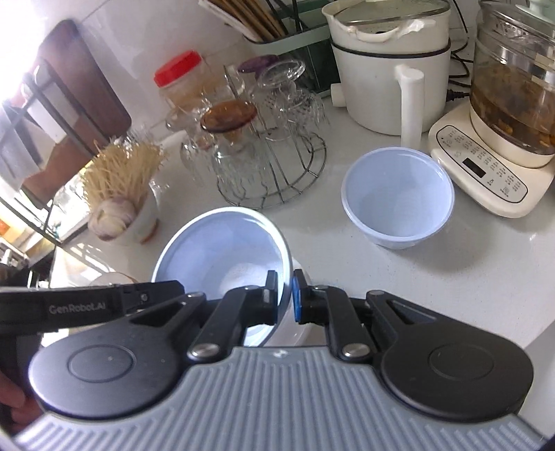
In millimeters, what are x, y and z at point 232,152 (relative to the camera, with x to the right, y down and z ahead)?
(-53, -66, 271)

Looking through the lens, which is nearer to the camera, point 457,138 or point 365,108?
point 457,138

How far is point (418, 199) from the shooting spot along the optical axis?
26.7 cm

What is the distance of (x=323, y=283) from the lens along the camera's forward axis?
10.16 inches

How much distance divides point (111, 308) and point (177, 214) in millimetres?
285

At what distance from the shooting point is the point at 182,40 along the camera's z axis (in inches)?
14.77

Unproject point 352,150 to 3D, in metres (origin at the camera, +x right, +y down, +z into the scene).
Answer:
(0.100, -0.087, 0.346)

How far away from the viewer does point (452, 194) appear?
213 millimetres

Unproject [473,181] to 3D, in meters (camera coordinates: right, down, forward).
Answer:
(0.211, -0.034, 0.224)

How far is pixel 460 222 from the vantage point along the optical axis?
0.24 meters

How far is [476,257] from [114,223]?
0.44 meters

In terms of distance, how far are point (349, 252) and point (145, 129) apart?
43.4 centimetres

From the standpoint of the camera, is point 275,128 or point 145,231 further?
point 145,231

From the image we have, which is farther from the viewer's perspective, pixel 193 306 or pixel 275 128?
pixel 275 128

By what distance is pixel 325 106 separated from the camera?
0.42 metres

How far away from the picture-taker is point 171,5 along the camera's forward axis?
0.32 metres

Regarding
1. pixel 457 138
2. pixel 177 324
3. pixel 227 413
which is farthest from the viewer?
pixel 457 138

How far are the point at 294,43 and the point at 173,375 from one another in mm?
426

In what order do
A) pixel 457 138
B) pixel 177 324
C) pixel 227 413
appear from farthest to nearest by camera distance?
pixel 457 138 > pixel 177 324 > pixel 227 413

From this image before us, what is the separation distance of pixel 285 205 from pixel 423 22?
0.904 ft

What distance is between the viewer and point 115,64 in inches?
14.35

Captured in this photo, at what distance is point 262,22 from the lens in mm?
332

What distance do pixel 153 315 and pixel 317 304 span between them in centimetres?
5.9
